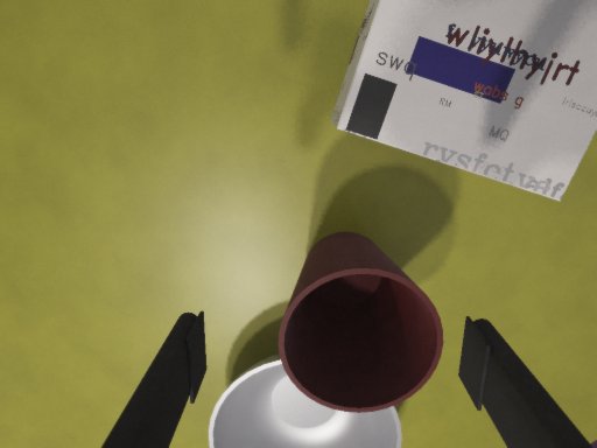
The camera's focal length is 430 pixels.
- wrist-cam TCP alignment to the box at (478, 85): 0.075 m to the right, 0.089 m up.
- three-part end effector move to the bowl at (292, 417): 0.021 m to the left, 0.163 m down, 0.157 m forward.
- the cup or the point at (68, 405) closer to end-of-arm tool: The cup.
